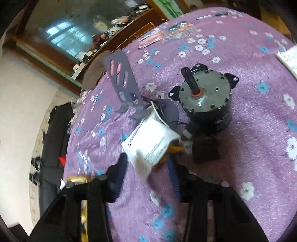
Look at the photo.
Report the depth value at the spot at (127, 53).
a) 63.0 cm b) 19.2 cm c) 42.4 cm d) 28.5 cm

c

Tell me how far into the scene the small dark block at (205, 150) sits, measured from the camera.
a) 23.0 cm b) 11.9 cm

b

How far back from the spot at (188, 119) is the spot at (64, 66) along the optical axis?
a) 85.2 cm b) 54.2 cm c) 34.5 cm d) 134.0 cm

a

